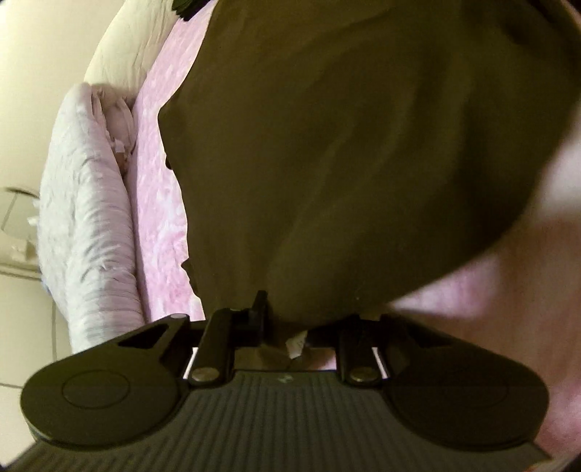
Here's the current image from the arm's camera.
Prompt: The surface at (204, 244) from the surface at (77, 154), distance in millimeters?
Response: 550

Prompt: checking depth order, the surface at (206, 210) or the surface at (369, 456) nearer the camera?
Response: surface at (369, 456)

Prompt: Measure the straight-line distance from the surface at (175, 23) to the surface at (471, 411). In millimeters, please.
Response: 1148

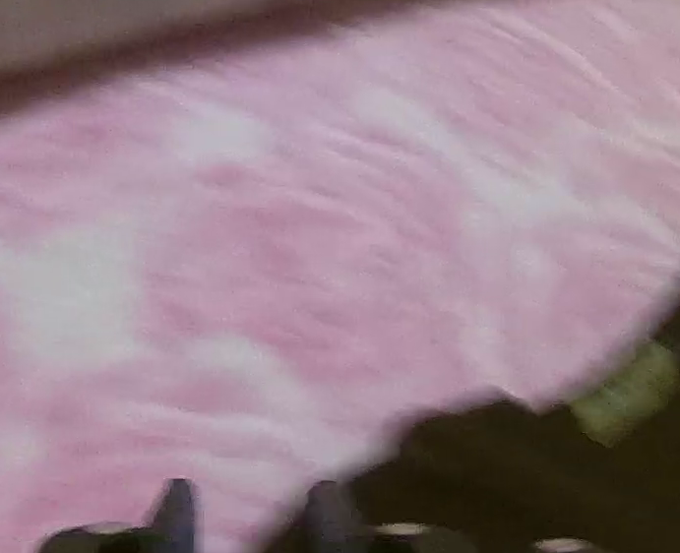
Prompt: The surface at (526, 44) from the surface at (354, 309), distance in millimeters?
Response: 214

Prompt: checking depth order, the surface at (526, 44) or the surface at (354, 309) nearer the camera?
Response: surface at (354, 309)

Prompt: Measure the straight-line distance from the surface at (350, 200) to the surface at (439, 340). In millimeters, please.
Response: 65

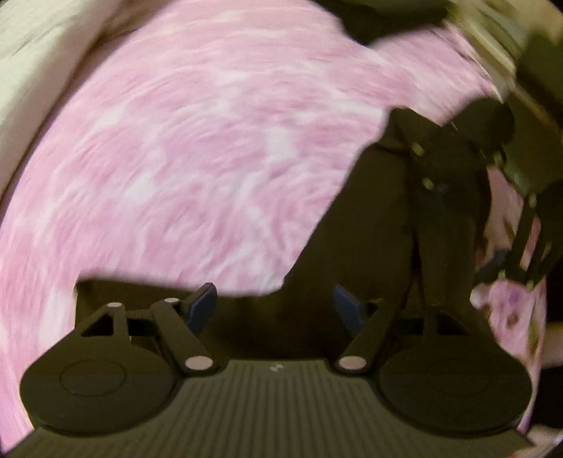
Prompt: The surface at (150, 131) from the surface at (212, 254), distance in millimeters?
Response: 187

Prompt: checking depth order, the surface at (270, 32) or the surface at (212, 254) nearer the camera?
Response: surface at (212, 254)

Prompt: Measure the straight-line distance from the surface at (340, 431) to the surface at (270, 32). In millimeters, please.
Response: 512

